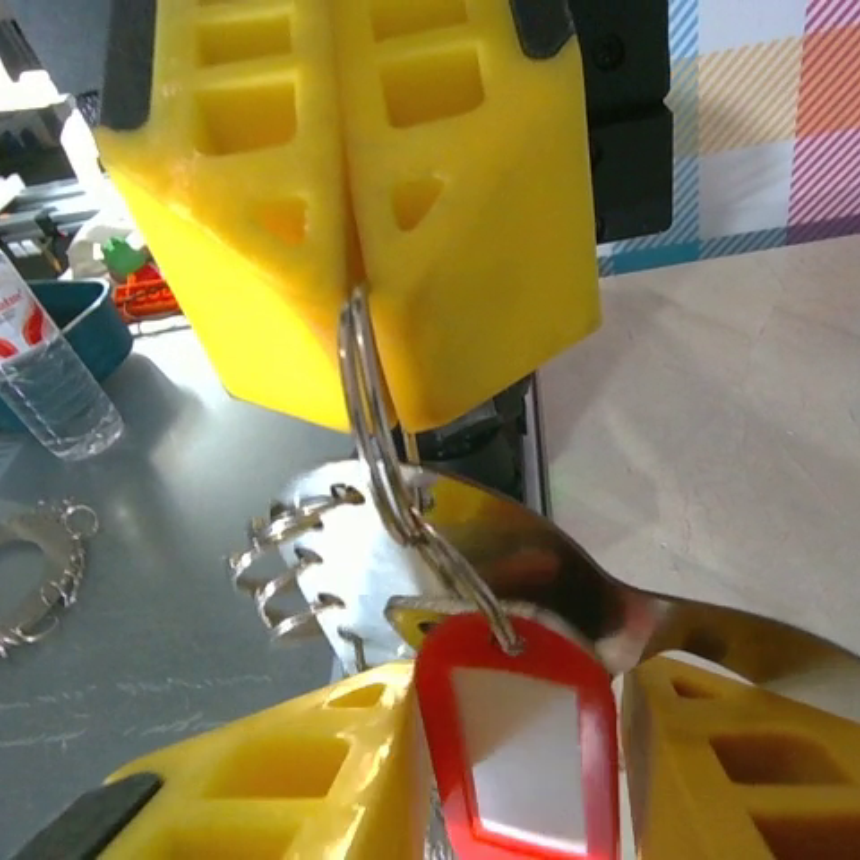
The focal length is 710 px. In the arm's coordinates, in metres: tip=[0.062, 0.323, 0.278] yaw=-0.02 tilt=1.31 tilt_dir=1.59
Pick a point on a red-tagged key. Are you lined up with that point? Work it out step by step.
Red-tagged key: at (516, 726)
Spot straight below the gripper: (526, 698)
Gap right in the image ≈ 0.000 m
Gap up in the image ≈ -0.006 m
Image right, in the arm's axes = (cos(yaw), sin(yaw)) = (cos(-0.02), sin(-0.02)) = (1.000, -0.020)
Image up, in the arm's axes = (-sin(yaw), cos(yaw)) = (0.020, 1.000)
Move = gap right × image right + gap up × image up = 0.000 × (1.000, -0.020) + (-0.006) × (0.020, 1.000) = (0.000, -0.006) m
Goal = tip + move = (0.062, 0.323) + (0.000, -0.006) = (0.062, 0.317) m
Length of the move = √(0.000² + (-0.006)²) = 0.006 m
Lined up (within 0.02 m)? 0.006 < 0.02, so yes
